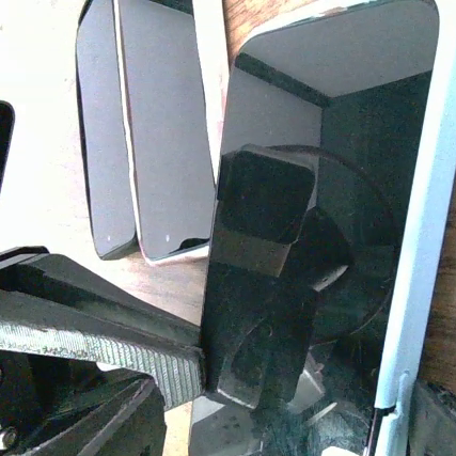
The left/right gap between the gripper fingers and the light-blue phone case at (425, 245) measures 27 millimeters right.
